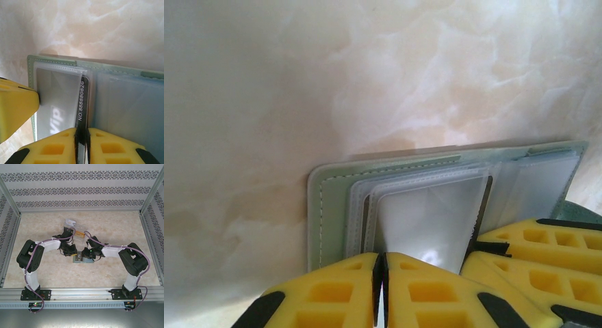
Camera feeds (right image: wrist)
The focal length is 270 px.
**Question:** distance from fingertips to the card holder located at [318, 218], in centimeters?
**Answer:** The fingertips are 2.9 cm from the card holder located at [318, 218].

